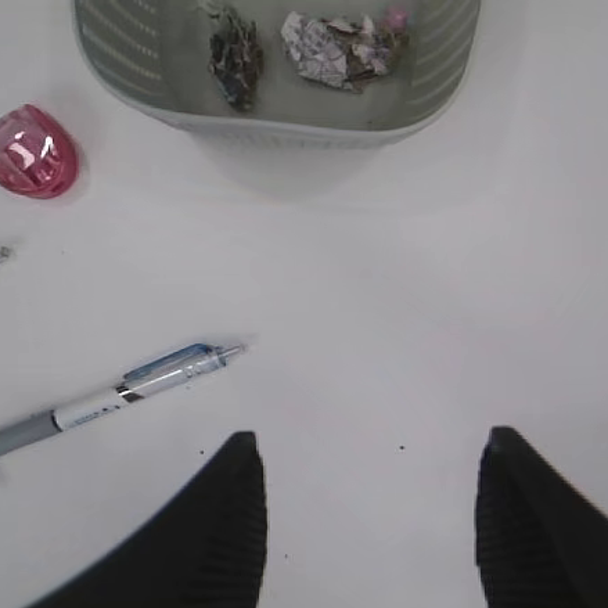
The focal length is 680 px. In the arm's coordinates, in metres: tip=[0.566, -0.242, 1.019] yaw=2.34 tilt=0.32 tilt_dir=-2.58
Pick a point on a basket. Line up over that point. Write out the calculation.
Basket: at (146, 47)
Spot straight below the gripper: (329, 305)
Error right in the image ≈ -0.084 m
Error up in the image ≈ 0.123 m
Image right, in the arm's axes = (cos(yaw), sin(yaw)) = (cos(2.34), sin(2.34)) = (-0.696, 0.718)
Image up, in the arm's axes = (-sin(yaw), cos(yaw)) = (-0.718, -0.696)
Move = error right × image right + error up × image up = -0.084 × (-0.696, 0.718) + 0.123 × (-0.718, -0.696) = (-0.030, -0.146) m
Target = tip + move = (0.566, -0.242) + (-0.030, -0.146) = (0.536, -0.388) m
Length of the move = √((-0.030)² + (-0.146)²) = 0.149 m
Lined up before the move (within 0.02 m)? 0.149 ≥ 0.02, so no
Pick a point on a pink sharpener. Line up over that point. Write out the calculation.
Pink sharpener: at (27, 151)
Spot straight below the gripper: (329, 305)
Error right in the image ≈ -0.141 m
Error up in the image ≈ 0.076 m
Image right, in the arm's axes = (cos(yaw), sin(yaw)) = (cos(2.34), sin(2.34)) = (-0.696, 0.718)
Image up, in the arm's axes = (-sin(yaw), cos(yaw)) = (-0.718, -0.696)
Move = error right × image right + error up × image up = -0.141 × (-0.696, 0.718) + 0.076 × (-0.718, -0.696) = (0.044, -0.154) m
Target = tip + move = (0.566, -0.242) + (0.044, -0.154) = (0.610, -0.396) m
Length of the move = √(0.044² + (-0.154)²) = 0.160 m
Lined up before the move (within 0.02 m)? 0.160 ≥ 0.02, so no
